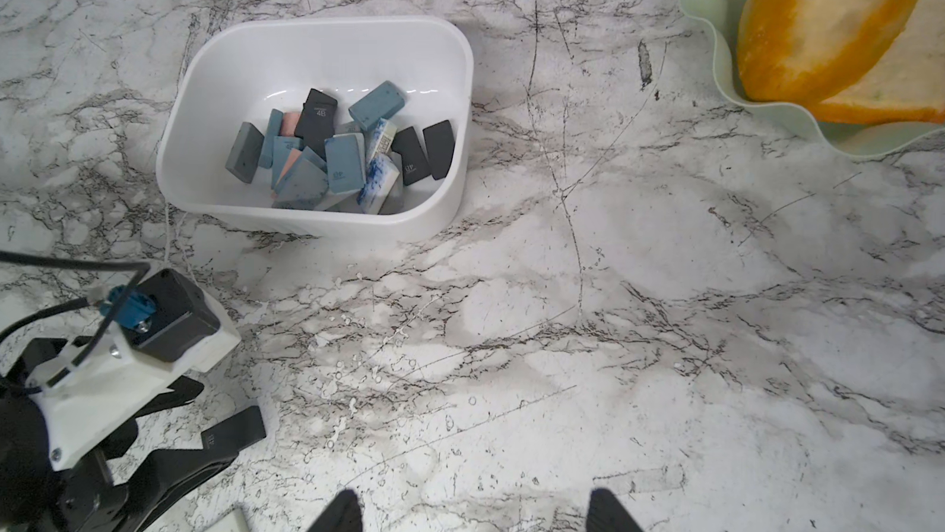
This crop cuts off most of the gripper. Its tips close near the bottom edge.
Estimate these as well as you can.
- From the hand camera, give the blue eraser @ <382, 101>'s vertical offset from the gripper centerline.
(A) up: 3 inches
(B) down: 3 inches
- (A) up: 3 inches
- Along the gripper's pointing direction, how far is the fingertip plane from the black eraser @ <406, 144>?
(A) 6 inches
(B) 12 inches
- (B) 12 inches
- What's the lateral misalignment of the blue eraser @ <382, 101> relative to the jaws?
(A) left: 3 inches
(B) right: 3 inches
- (A) left: 3 inches
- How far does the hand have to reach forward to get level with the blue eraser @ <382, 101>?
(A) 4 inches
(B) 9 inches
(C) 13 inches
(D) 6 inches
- (C) 13 inches
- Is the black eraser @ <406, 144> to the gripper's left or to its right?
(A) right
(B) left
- (B) left
